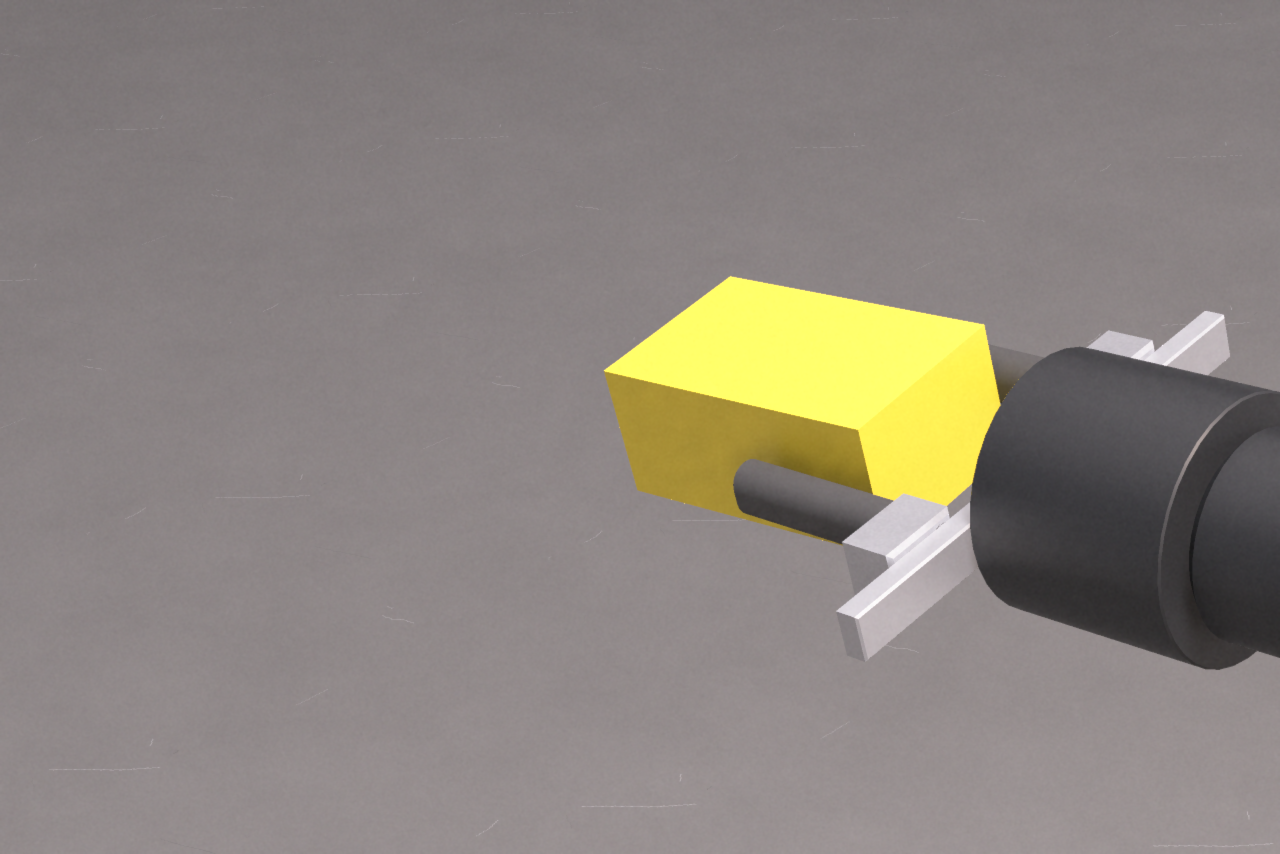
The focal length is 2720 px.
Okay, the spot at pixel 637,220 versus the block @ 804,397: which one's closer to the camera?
The block @ 804,397.

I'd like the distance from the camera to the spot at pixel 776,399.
60.8 cm.

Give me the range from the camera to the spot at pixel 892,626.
55.5 cm.

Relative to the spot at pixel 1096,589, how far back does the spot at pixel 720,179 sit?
89.3 cm.

